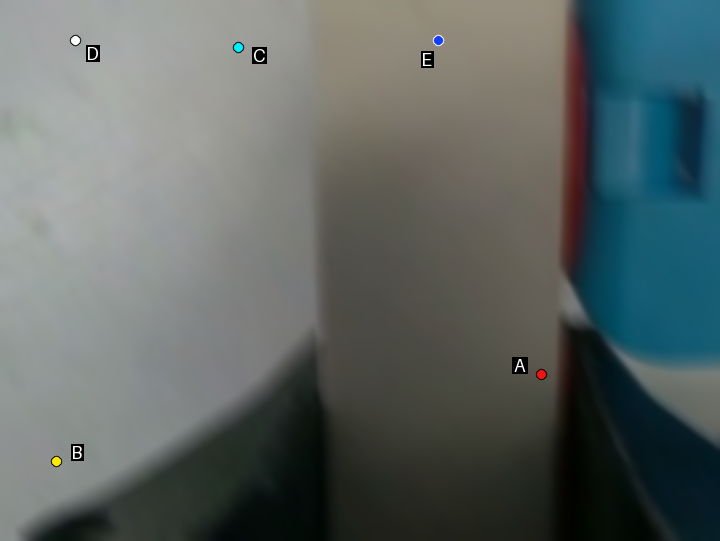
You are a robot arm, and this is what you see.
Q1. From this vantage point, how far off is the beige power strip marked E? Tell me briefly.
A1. Roughly 9.2 cm.

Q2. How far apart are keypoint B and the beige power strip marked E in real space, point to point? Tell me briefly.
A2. About 12.3 cm, straight-line.

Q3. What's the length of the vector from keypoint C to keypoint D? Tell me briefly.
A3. About 2.8 cm, straight-line.

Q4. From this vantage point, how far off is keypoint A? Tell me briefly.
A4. 10.4 cm or so.

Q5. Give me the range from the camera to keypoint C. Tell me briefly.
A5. Depth: 16.3 cm.

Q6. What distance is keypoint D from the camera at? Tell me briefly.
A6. Maybe 16.4 cm.

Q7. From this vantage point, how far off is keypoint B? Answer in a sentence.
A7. I'd say 18.0 cm.

